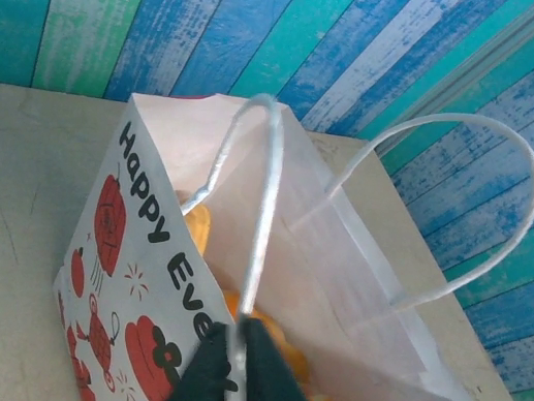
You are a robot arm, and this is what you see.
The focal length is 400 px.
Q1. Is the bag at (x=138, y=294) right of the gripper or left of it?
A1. Left.

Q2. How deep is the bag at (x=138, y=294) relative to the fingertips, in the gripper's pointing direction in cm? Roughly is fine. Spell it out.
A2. Nine centimetres.

